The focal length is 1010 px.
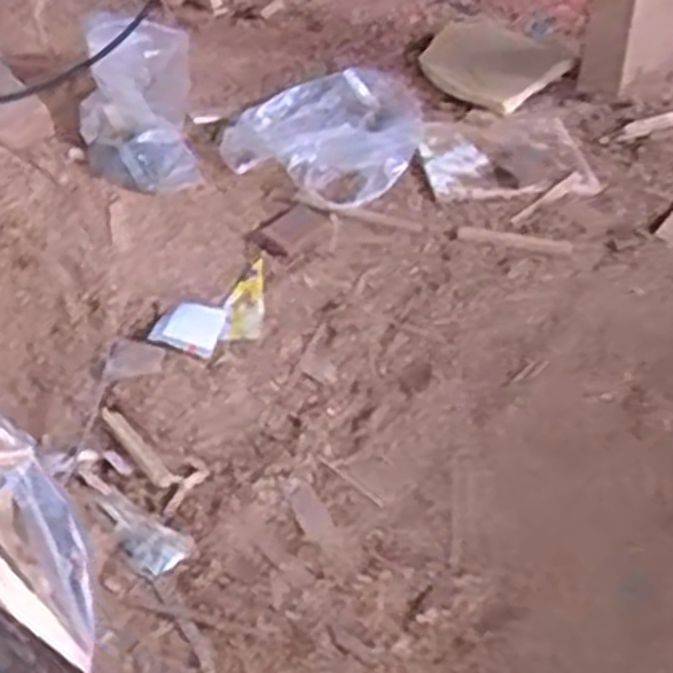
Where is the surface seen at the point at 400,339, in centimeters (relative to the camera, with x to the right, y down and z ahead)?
(5.5, 0.1, 91.6)

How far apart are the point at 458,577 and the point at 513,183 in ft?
1.496

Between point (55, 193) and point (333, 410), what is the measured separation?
367 millimetres

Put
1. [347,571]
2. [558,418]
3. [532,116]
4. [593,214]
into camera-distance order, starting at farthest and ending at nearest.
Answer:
[532,116]
[593,214]
[558,418]
[347,571]

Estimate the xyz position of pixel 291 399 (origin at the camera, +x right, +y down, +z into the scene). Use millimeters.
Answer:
(-39, 50, 854)

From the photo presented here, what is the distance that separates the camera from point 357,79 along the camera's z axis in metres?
1.176

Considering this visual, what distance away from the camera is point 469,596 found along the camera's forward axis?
0.737m

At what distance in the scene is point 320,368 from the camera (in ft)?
2.901

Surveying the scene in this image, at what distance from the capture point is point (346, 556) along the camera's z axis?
0.751 meters

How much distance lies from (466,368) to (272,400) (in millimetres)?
171

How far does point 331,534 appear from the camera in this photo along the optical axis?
76.3 centimetres

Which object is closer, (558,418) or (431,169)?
(558,418)

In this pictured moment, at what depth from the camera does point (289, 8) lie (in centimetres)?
138.8

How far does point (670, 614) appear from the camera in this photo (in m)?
0.746

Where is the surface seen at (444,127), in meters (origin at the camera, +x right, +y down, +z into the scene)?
(0.122, -0.238, 1.147)

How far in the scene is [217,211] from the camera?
1032mm

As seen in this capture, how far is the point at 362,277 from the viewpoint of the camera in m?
0.975

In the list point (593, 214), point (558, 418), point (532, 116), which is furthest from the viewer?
point (532, 116)

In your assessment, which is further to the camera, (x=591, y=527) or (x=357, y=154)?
(x=357, y=154)

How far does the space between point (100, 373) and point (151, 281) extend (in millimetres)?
124

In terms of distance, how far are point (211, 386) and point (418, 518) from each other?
0.668 ft

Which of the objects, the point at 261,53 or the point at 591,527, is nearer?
the point at 591,527

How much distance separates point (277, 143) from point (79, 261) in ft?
0.841
